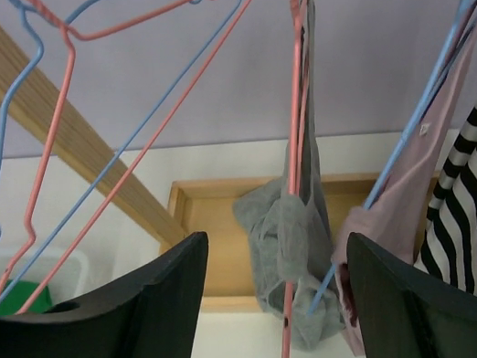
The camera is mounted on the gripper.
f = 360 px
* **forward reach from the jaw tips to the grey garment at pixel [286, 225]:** 4.7 centimetres
